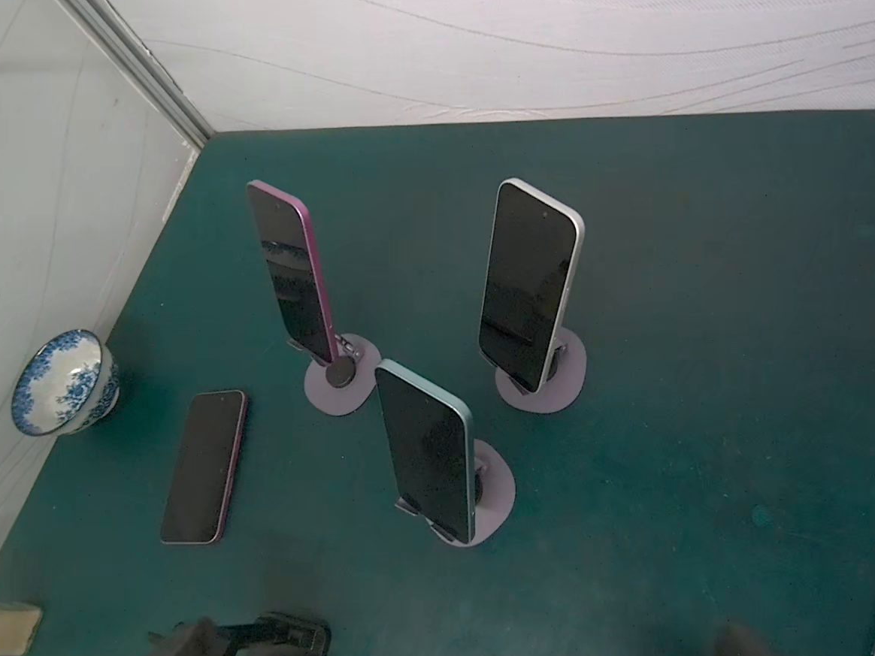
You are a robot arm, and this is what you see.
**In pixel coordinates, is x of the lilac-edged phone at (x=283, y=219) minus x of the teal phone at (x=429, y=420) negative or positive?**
Negative.

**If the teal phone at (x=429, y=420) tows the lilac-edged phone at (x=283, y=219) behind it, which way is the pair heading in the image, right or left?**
Right.

